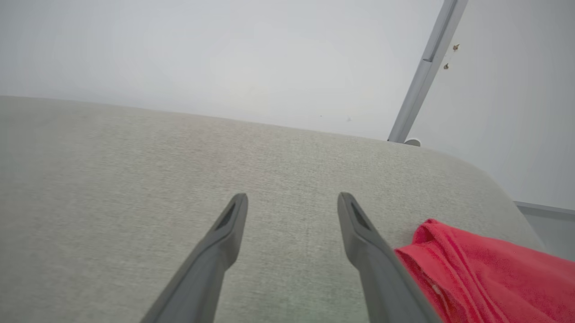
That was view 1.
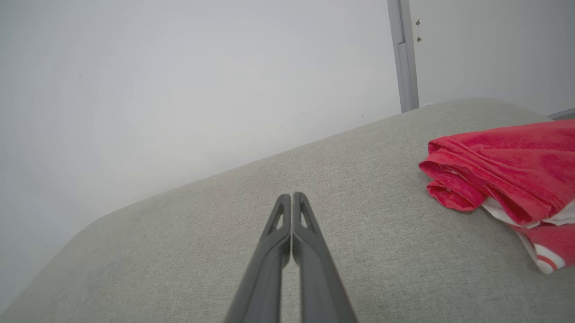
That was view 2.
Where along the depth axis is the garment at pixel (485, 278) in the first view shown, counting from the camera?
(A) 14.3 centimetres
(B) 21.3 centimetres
A
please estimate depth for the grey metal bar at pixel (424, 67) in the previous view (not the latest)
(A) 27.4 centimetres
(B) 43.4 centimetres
B
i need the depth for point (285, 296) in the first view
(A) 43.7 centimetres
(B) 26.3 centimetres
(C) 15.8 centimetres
C
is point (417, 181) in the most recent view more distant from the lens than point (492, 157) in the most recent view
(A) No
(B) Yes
B
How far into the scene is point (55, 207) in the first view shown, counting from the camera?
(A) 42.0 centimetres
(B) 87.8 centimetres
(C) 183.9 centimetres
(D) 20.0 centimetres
D
